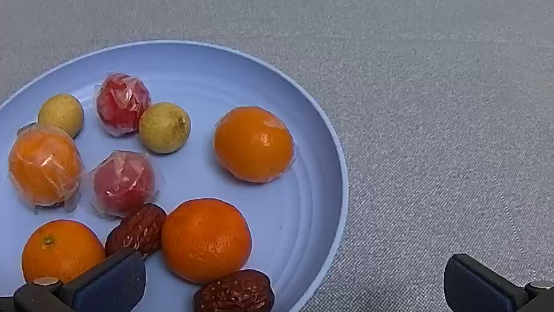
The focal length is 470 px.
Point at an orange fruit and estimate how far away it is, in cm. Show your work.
Position in the image: (253, 143)
Endpoints: (221, 119), (284, 170)
Size in the image = √((284 - 221)² + (170 - 119)²) = 81 px
True size ≈ 4.0 cm
Depth = focal length · true size / size in the image = 470 · 4.0 / 81 = 23.2 cm
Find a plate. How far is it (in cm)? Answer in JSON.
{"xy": [297, 213], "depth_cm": 21.7}
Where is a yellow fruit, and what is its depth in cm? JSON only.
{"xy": [64, 113], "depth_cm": 23.0}
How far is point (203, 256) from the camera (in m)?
0.180
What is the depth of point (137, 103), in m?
0.235
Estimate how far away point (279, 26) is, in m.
0.329
